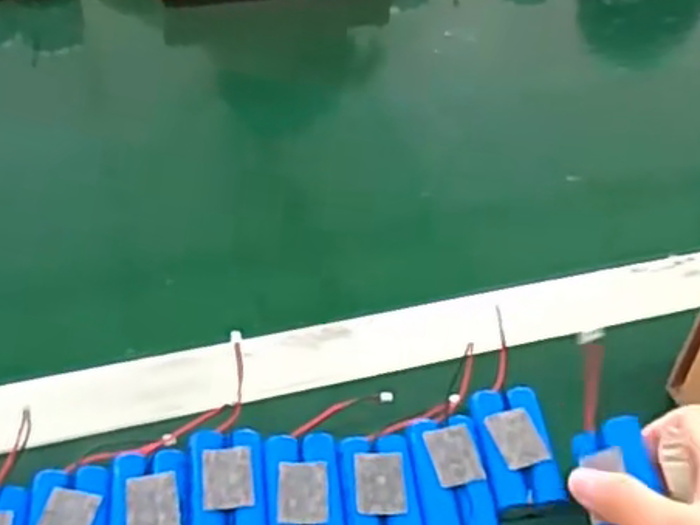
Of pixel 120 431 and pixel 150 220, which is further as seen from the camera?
pixel 150 220

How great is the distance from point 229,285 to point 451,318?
1020 mm

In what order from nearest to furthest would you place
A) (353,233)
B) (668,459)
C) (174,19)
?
(668,459) < (174,19) < (353,233)

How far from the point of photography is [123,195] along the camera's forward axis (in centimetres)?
143.4

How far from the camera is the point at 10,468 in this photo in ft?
1.39

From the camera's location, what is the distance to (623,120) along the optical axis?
133.4 centimetres

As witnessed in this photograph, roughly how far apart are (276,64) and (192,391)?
950mm

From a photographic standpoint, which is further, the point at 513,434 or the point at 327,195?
the point at 327,195

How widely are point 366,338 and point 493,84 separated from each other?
36.19 inches

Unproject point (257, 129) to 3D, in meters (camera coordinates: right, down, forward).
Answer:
(-0.152, -0.220, 1.456)

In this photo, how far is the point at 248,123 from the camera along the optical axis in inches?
56.51

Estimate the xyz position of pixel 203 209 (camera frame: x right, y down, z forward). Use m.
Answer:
(-0.247, -0.089, 1.495)

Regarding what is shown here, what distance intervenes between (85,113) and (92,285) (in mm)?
266

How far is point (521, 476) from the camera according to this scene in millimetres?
441

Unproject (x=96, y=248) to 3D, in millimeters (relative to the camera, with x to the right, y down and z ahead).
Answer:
(-408, -23, 1430)

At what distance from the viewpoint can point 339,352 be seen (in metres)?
0.51

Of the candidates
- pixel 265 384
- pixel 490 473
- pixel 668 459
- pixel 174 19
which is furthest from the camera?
pixel 174 19

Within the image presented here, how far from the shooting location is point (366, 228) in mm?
1585

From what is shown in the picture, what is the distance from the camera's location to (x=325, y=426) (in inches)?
17.82

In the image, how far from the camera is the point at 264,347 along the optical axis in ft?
1.66

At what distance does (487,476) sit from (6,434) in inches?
9.17

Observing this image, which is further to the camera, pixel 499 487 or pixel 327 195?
pixel 327 195

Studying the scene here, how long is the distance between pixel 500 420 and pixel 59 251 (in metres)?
1.10
